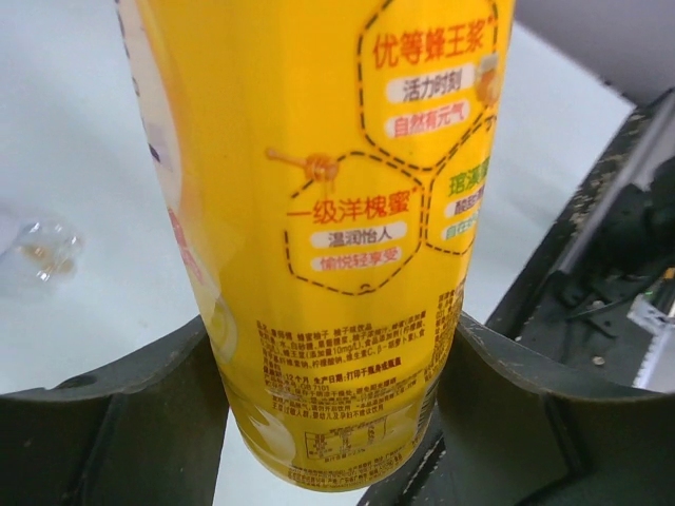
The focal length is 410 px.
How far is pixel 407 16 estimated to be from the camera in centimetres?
5.1

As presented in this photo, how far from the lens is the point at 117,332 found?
1.165ft

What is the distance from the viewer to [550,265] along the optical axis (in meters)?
0.46

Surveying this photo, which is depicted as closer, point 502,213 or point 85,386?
point 85,386

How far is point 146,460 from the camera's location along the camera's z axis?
7.6 centimetres

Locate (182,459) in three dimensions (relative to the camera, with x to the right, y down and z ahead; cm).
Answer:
(-3.6, 4.7, 9.4)

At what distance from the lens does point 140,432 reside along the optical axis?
75 mm

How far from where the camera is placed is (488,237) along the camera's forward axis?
1.477 ft

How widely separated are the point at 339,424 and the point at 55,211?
1.323ft

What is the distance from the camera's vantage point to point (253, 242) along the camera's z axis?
0.07m

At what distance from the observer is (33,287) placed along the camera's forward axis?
35.7cm

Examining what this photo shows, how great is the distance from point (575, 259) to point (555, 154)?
0.14 metres

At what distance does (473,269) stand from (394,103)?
1.316 ft

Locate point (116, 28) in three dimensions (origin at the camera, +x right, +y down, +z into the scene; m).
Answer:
(-0.262, -0.265, 0.475)

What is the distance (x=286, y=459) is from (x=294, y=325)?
5.3 cm

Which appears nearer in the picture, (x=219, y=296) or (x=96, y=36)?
(x=219, y=296)

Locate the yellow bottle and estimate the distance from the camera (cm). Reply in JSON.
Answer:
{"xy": [338, 232], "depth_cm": 6.5}

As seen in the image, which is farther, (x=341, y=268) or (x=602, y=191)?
(x=602, y=191)
